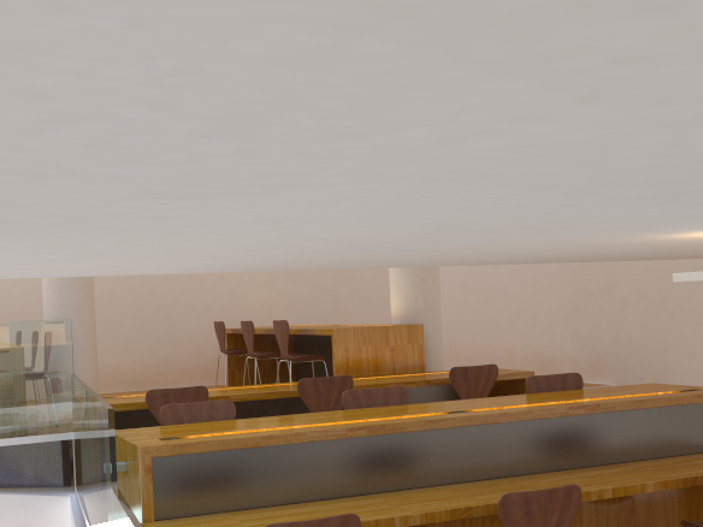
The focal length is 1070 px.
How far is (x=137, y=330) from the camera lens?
11222 millimetres

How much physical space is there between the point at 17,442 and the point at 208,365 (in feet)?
14.2

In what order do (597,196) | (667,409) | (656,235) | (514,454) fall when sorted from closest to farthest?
(597,196) < (656,235) < (514,454) < (667,409)

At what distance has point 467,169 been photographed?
32.2 inches

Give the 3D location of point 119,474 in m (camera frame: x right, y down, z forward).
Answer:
(-1.05, 0.96, 4.88)

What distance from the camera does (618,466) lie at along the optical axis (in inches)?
204

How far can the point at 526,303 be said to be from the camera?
10336 mm

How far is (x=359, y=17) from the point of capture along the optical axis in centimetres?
38

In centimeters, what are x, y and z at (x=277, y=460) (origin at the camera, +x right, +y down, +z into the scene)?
(-32, 86, 464)

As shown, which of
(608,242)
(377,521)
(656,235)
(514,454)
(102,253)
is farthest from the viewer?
(514,454)

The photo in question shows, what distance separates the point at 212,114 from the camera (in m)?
0.56

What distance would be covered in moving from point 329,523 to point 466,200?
2.97 meters

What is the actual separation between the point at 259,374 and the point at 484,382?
362 cm

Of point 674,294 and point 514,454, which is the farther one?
point 674,294

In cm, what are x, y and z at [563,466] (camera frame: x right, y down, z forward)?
(104, 100, 517)

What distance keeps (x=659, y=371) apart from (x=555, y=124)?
27.0ft

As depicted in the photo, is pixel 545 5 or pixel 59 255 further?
pixel 59 255

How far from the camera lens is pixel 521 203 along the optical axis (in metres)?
1.13

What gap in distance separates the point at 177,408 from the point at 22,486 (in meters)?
2.62

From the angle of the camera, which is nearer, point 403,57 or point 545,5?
point 545,5

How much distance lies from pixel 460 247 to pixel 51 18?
1609mm

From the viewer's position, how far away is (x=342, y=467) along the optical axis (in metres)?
4.75

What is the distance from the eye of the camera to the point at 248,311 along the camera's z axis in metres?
11.7
